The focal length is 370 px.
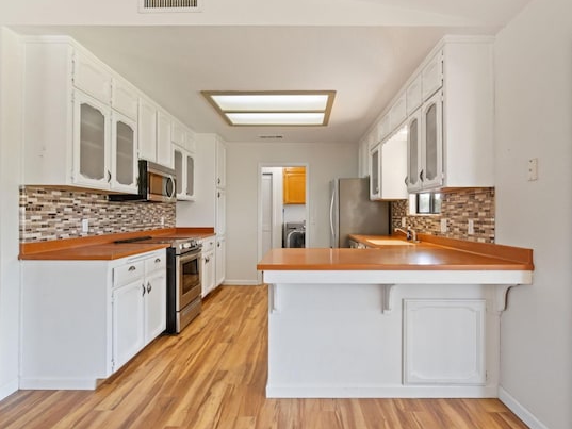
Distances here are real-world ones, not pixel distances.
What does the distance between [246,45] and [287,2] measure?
1.31 ft

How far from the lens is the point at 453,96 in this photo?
2.32m

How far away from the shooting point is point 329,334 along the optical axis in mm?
2276

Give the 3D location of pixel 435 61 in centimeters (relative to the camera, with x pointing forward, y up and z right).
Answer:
(247, 105, 102)

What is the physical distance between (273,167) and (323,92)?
314cm

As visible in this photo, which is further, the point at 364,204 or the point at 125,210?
the point at 364,204

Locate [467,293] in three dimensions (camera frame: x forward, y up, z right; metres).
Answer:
(2.25, -0.49, 1.13)

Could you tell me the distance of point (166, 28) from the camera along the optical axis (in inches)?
89.3

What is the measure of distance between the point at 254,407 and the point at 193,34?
2.31 meters

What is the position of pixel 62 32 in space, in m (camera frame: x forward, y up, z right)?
(2.40, 1.17, -1.43)

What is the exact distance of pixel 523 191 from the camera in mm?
1998

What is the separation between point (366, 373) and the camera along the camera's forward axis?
7.43 ft

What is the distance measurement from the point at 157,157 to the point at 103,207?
2.60 feet

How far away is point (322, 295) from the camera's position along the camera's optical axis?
2272mm

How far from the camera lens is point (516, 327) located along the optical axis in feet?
6.81

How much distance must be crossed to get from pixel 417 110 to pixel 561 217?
4.75ft

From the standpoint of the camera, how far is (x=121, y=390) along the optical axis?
242 centimetres

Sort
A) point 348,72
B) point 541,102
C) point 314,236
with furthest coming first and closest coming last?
point 314,236, point 348,72, point 541,102

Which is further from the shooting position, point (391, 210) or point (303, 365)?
point (391, 210)

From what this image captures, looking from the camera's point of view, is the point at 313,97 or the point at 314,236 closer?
the point at 313,97

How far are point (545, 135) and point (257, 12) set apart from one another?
1.75m

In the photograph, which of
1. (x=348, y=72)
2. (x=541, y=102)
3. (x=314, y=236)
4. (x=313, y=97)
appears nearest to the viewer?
(x=541, y=102)

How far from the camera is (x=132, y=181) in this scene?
3399mm
